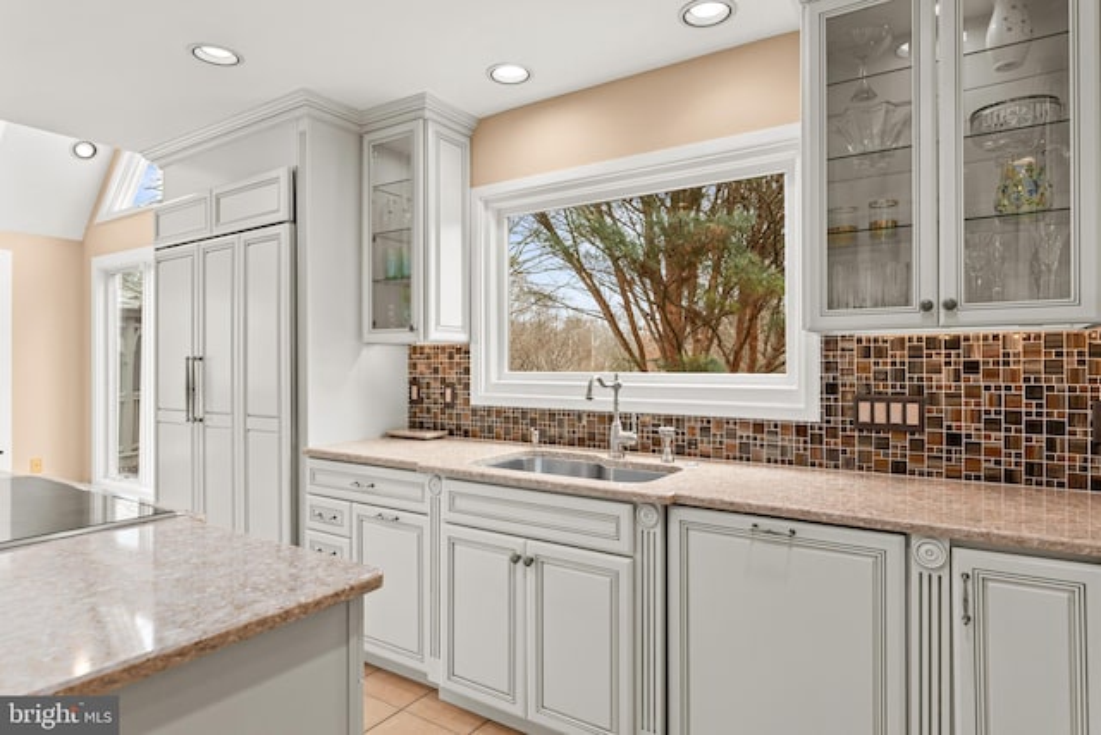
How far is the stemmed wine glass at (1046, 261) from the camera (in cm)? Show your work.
Edge pixels: (1049, 213), (1045, 299)
Actual size ≈ 23.1 cm
Size in the image = √((1049 − 1045)² + (299 − 213)²) = 86 px
Focal length ≈ 660 px
Distance from the camera = focal length × actual size ÷ size in the image = 660 × 23.1 ÷ 86 = 177.3 cm
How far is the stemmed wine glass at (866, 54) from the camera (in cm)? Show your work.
Edge pixels: (871, 25), (868, 103)
Actual size ≈ 23.6 cm
Size in the image = √((871 − 868)² + (103 − 25)²) = 78 px
Distance from the camera = focal length × actual size ÷ size in the image = 660 × 23.6 ÷ 78 = 199.7 cm
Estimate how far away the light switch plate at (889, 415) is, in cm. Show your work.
Edge pixels: (853, 412), (924, 413)
Actual size ≈ 24.2 cm
Size in the image = √((924 − 853)² + (413 − 412)²) = 71 px
Distance from the camera = focal length × actual size ÷ size in the image = 660 × 24.2 ÷ 71 = 225.0 cm
